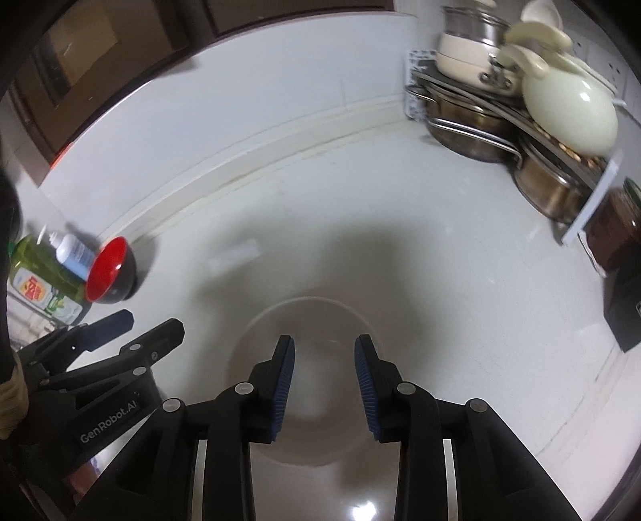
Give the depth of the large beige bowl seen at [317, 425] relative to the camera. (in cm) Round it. 19 centimetres
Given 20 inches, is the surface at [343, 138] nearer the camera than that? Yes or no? Yes
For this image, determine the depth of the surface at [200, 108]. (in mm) 280 millimetres
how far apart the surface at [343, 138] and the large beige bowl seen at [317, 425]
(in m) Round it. 0.45 metres
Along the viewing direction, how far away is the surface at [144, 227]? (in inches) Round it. 15 inches
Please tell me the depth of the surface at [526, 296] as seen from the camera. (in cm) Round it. 22 centimetres
